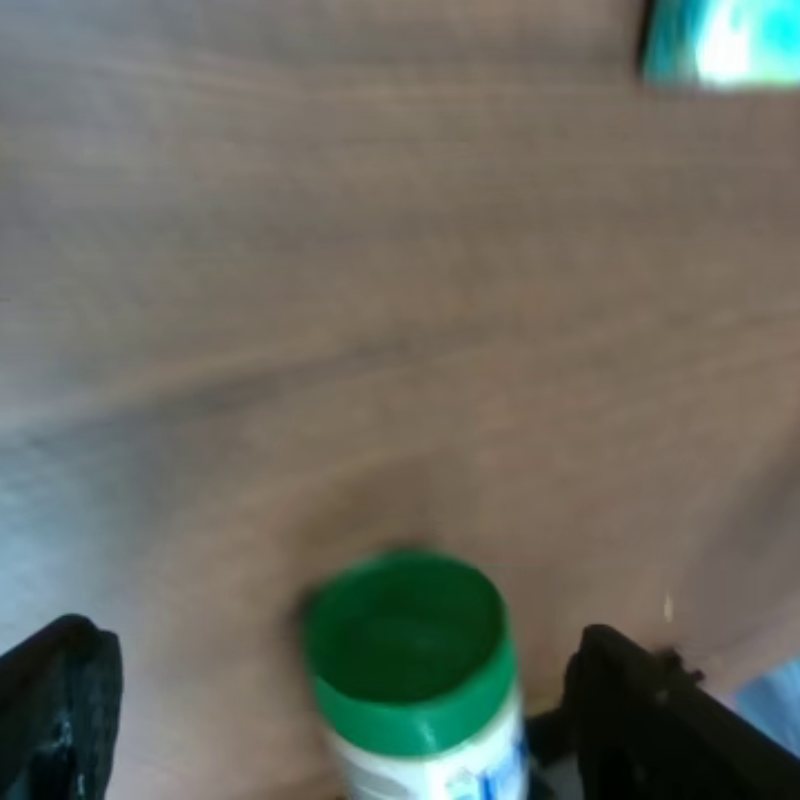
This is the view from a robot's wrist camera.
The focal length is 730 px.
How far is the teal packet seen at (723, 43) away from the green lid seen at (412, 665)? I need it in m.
0.210 m
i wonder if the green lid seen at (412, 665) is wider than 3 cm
Yes
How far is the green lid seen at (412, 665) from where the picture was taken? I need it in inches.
8.5 in
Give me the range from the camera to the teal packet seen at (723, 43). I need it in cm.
21.6 cm
